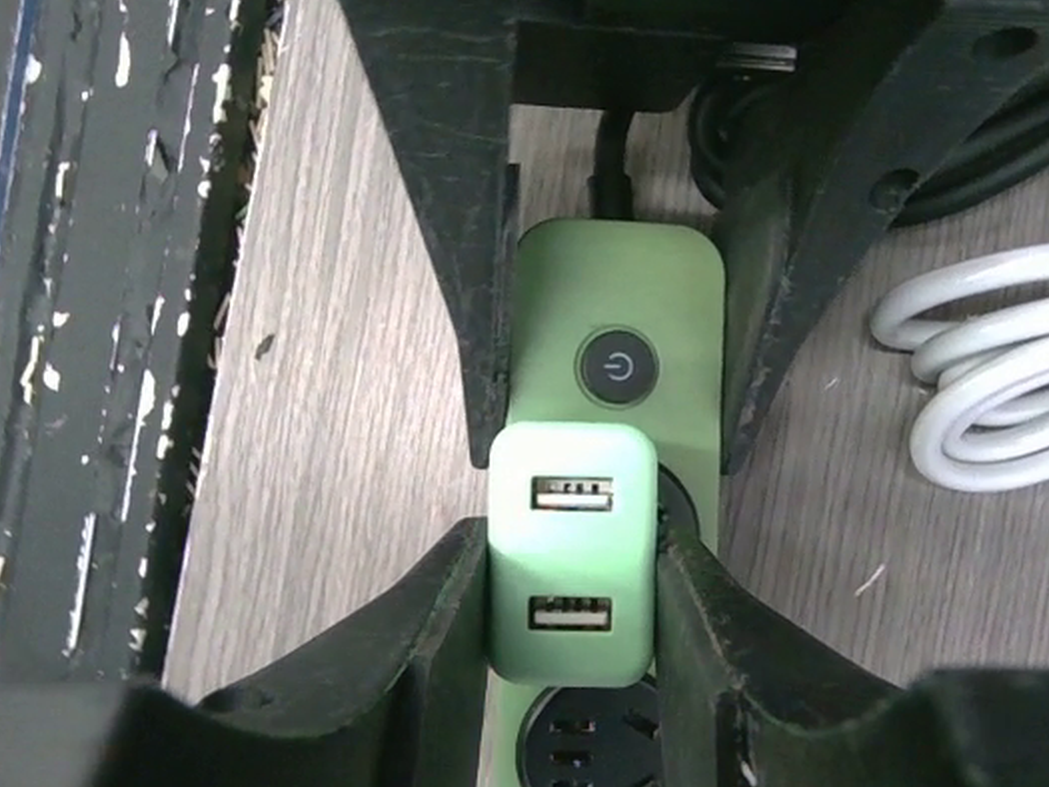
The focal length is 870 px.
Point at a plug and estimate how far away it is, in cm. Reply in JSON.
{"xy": [570, 484], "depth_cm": 12.9}
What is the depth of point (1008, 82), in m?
0.116
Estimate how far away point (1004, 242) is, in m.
0.206
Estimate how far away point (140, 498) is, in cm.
23.3
